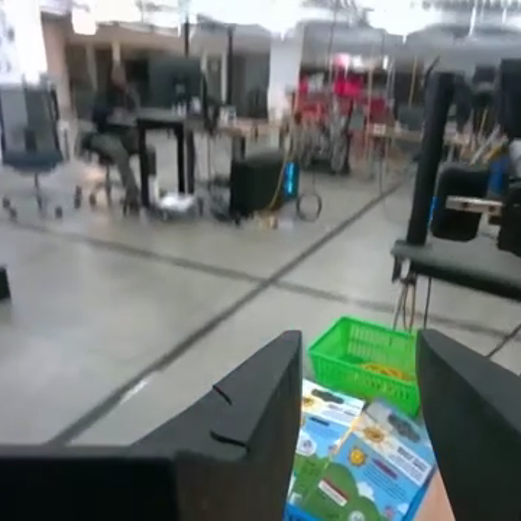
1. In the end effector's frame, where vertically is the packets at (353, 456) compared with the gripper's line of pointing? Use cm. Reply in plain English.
I'd say 21.6 cm down.
